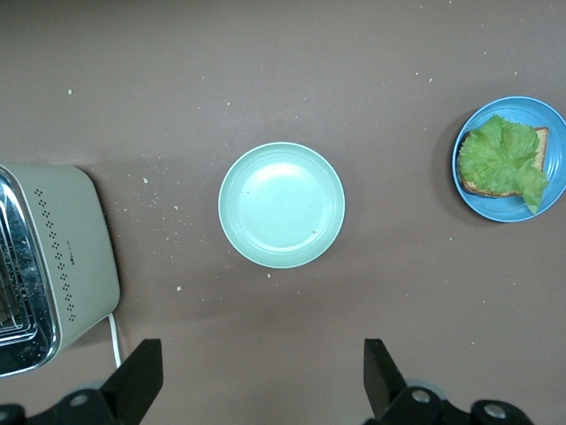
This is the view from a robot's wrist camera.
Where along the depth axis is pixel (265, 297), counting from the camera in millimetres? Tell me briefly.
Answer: Looks like 577 mm.
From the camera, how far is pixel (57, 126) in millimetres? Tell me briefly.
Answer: That's 537 mm.
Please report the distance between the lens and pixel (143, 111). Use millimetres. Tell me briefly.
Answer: Close to 538 mm.
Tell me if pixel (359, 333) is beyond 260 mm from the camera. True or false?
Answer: True.
